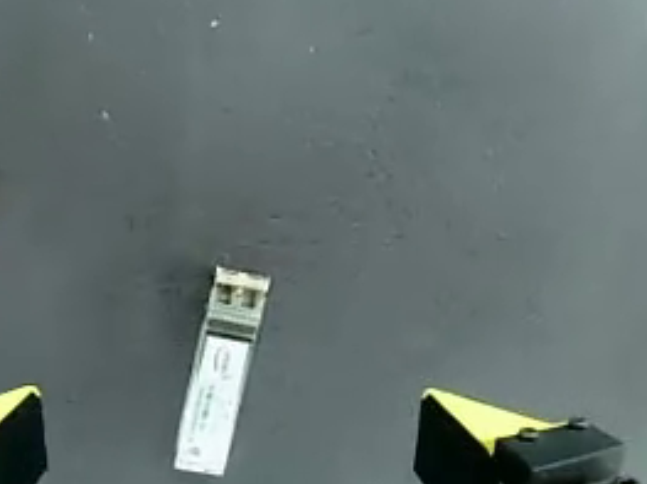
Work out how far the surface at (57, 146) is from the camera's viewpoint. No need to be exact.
Roughly 13 centimeters.

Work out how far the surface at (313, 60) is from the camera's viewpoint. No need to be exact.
Roughly 15 centimeters.

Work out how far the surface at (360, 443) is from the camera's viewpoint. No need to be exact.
Roughly 15 centimeters.

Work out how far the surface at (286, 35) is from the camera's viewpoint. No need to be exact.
Roughly 14 centimeters.

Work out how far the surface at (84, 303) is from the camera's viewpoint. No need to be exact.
Roughly 13 centimeters.

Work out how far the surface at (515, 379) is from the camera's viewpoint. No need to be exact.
Roughly 16 centimeters.

